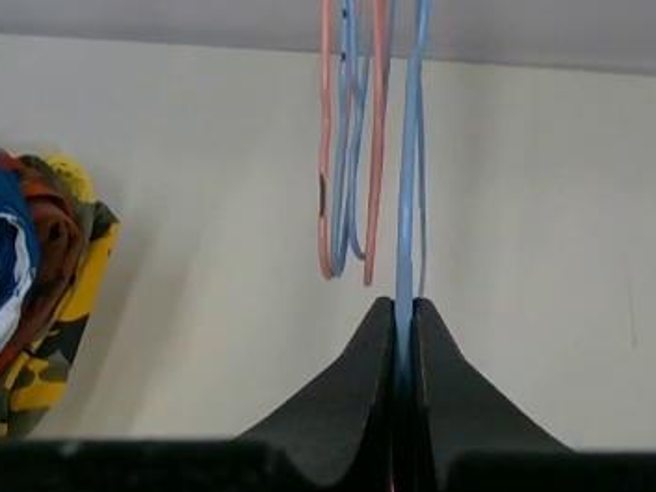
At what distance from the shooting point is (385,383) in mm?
99

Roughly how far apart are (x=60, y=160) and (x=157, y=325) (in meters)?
0.170

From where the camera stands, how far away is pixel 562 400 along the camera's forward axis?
57.7 centimetres

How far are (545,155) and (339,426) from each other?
26.89 inches

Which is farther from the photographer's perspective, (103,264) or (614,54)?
(614,54)

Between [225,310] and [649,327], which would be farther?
[225,310]

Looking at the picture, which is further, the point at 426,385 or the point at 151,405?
the point at 151,405

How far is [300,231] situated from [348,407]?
626mm

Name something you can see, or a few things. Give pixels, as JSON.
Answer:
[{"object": "blue hanger", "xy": [411, 130]}]

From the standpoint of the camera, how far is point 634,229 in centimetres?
65.5

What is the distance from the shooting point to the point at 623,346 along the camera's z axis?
593mm

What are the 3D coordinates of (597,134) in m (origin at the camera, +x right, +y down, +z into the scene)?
(0.279, -0.115, 0.725)

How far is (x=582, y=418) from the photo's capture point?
566mm

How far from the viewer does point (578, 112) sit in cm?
74.7

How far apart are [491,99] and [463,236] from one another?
18.4cm

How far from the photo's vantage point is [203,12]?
86.9 cm

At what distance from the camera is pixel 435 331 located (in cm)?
12.3

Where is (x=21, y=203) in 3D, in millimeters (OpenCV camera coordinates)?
(-183, -26, 459)
